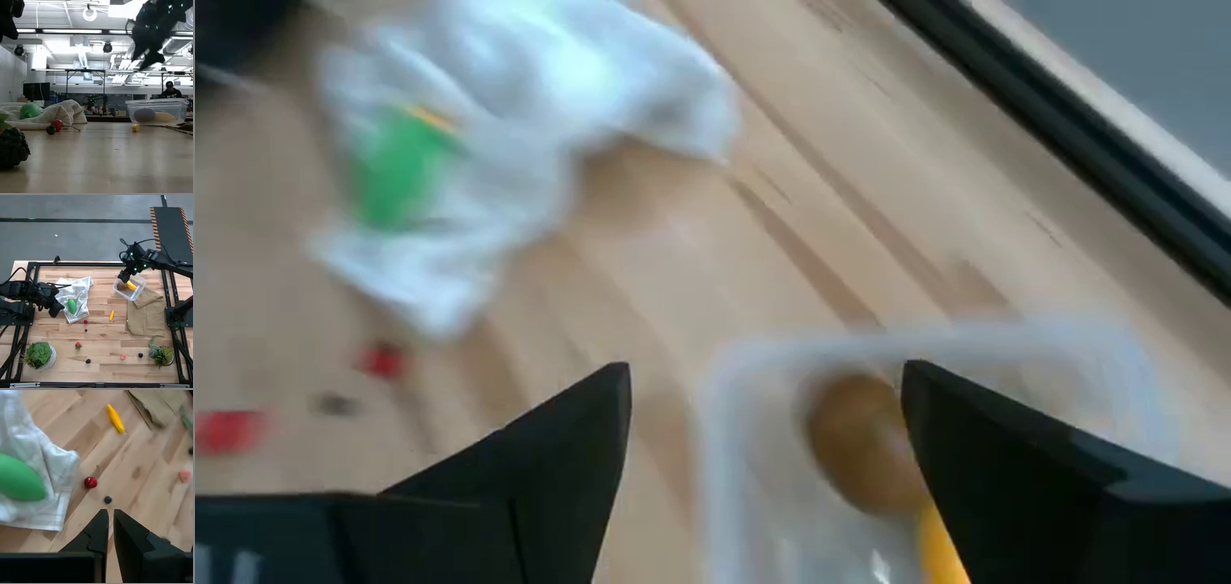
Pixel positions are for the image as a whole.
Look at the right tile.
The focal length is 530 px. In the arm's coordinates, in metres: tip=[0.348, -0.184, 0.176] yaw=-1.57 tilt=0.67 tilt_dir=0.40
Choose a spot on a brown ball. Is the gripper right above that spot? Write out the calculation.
Brown ball: pixel (862, 439)
Spot straight below the gripper: (833, 407)
Gap right in the image ≈ 0.012 m
Gap up in the image ≈ -0.013 m
Image right, in the arm's axes = (cos(yaw), sin(yaw)) = (cos(-1.57), sin(-1.57)) = (0.001, -1.000)
Image up, in the arm's axes = (-sin(yaw), cos(yaw)) = (1.000, 0.001)
Move = gap right × image right + gap up × image up = 0.012 × (0.001, -1.000) + (-0.013) × (1.000, 0.001) = (-0.013, -0.012) m
Goal = tip + move = (0.348, -0.184) + (-0.013, -0.012) = (0.335, -0.196) m
Distance to move = √((-0.013)² + (-0.012)²) = 0.018 m
Lined up (within 0.02 m)? 0.018 < 0.02, so yes
